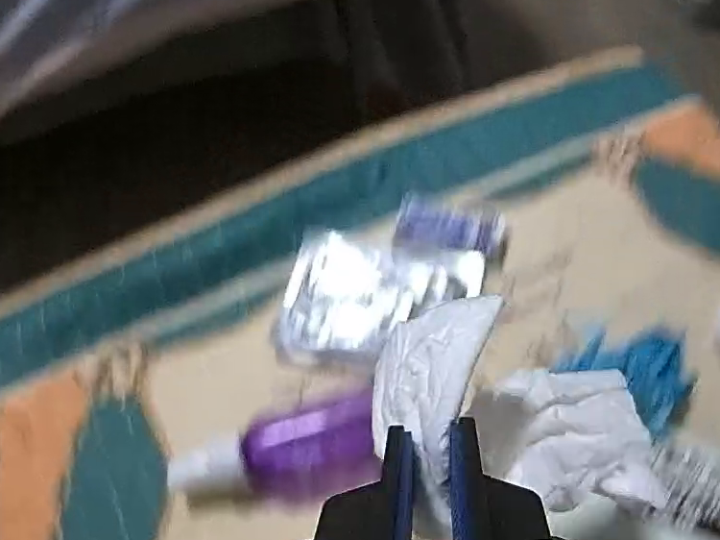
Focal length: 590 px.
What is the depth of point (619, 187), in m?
0.34
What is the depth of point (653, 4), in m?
0.91
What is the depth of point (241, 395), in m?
0.27
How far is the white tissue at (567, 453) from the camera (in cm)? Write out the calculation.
Physical size ≈ 3.7 cm
Edges: (565, 374), (570, 509)
Size in pixels = √((570 − 565)² + (509 − 374)²) = 135 px
Depth = focal length × physical size ÷ size in pixels = 590 × 3.7 ÷ 135 = 16.2 cm
